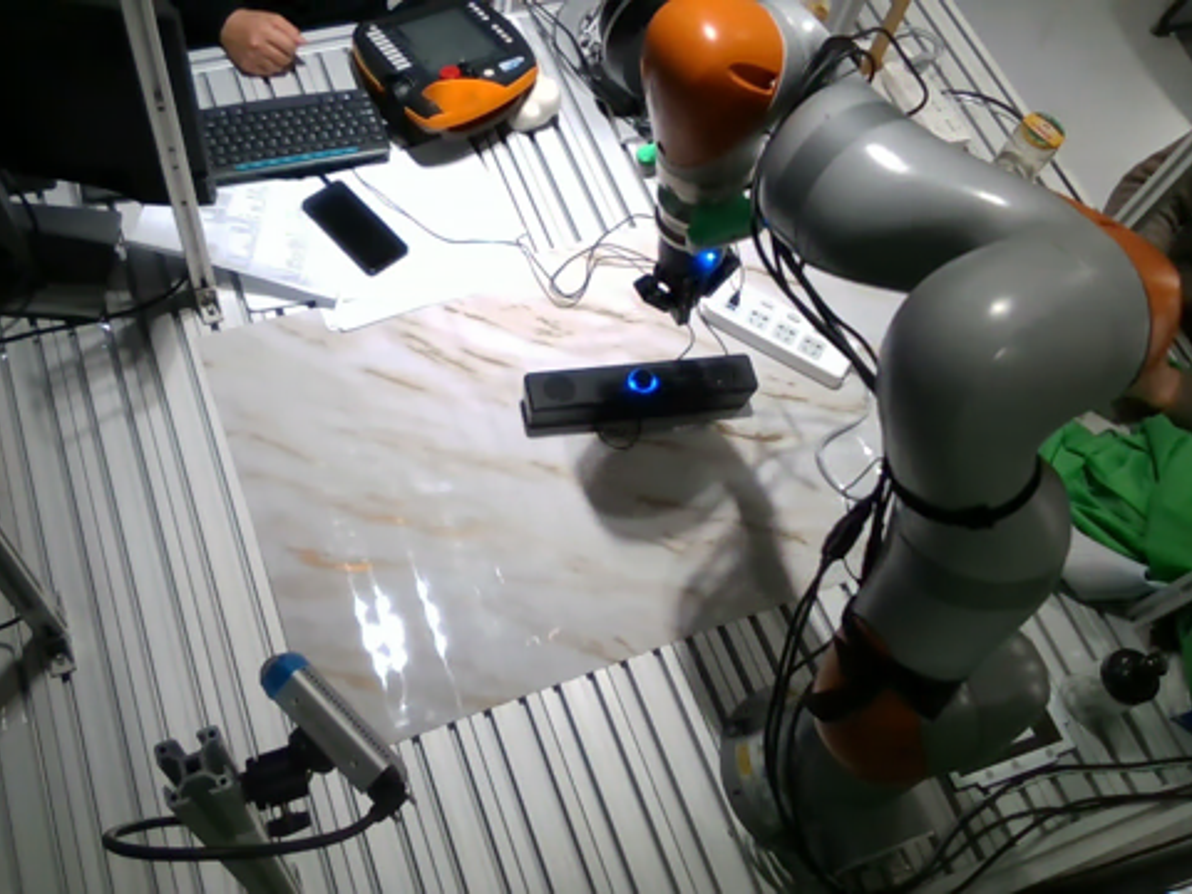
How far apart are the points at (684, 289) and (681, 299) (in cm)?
2.5
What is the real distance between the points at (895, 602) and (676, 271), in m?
0.478
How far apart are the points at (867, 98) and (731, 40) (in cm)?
13.7
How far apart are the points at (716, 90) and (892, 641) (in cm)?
48.9
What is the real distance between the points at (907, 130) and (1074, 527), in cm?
32.7
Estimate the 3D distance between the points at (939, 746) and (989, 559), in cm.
19.7
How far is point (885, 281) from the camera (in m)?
0.881
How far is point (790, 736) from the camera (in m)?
1.175
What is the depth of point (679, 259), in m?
1.211
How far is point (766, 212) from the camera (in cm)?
92.6
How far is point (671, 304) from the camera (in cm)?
129.5
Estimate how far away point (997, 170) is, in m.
0.836
